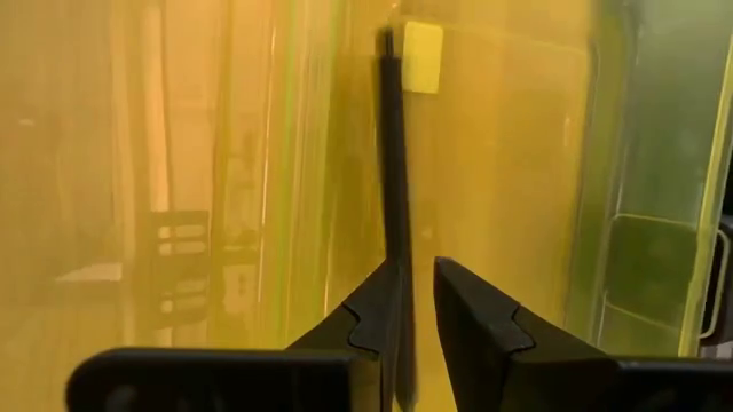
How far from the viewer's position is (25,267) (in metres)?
0.101

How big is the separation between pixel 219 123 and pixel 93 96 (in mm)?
33

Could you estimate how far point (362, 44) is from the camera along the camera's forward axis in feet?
0.393

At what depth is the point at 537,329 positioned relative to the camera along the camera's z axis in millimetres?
64

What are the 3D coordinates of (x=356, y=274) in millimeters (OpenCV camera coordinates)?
(-4, 22, 127)

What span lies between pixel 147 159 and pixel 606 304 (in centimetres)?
18.3

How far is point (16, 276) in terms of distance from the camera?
0.329ft

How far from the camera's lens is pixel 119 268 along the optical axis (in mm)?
107

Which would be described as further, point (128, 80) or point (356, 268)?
point (356, 268)

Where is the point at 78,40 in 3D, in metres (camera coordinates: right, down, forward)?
(-0.078, -0.045, 0.098)

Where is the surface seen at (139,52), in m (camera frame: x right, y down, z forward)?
(-0.065, -0.044, 0.103)

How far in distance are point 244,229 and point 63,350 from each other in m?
0.061

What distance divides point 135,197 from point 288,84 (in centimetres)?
5.6

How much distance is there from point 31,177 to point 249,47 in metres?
0.069

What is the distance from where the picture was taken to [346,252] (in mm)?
126

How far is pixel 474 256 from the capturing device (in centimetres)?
14.2

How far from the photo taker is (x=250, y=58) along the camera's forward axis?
0.362 ft

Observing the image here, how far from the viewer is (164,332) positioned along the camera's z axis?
0.113 m

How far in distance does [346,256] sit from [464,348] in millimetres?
59
